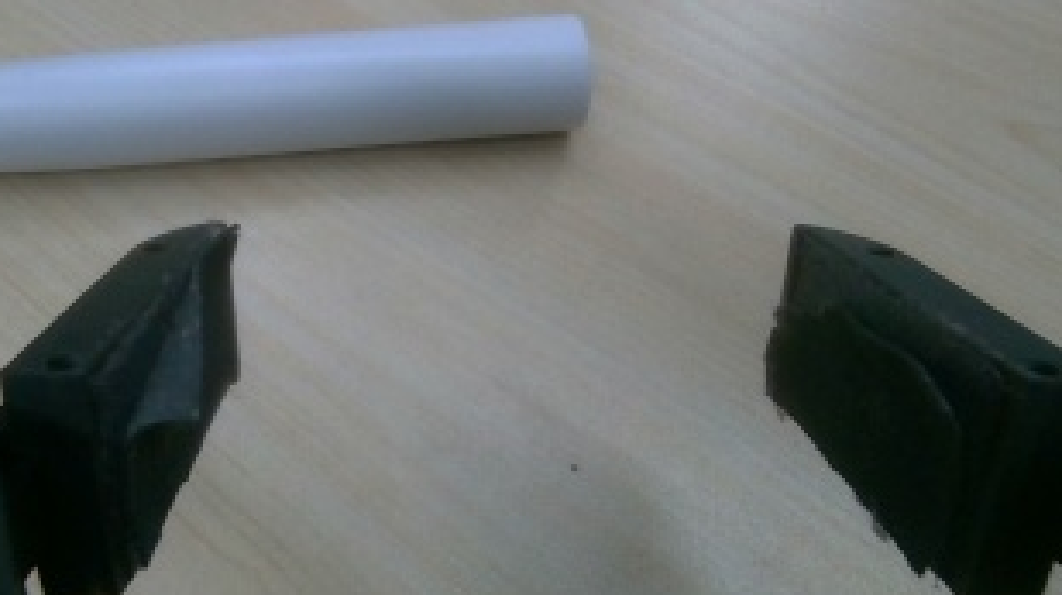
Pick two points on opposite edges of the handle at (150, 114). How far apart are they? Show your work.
True size ~ 2.4 cm
Opposite edges: (146, 50), (154, 163)
Apparent size = sqrt((154 - 146)**2 + (163 - 50)**2) = 113 px
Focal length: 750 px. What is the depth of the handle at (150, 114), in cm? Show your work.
Depth = focal length * true size / apparent size = 750 * 2.4 / 113 = 15.9 cm
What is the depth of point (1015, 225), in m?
0.16
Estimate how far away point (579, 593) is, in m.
0.12
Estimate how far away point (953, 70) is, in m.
0.18
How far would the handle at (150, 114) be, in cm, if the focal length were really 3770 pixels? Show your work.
Depth = focal length * true size / apparent size = 3770 * 2.4 / 113 = 80.1 cm
